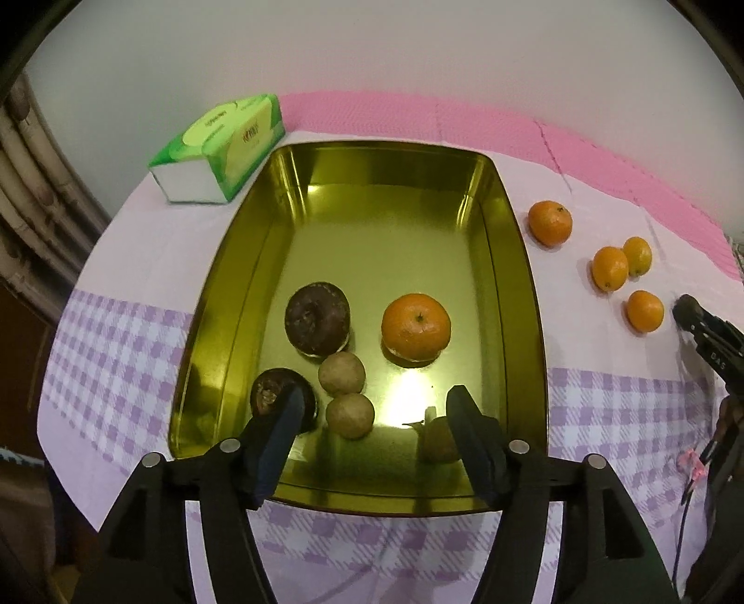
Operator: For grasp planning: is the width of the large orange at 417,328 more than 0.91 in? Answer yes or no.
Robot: Yes.
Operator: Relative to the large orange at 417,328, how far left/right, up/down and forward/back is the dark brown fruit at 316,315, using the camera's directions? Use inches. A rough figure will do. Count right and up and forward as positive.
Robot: (-2, 0, 0)
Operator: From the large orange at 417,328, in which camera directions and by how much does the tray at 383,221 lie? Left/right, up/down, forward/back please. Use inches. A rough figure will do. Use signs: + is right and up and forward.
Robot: (-1, 3, 3)
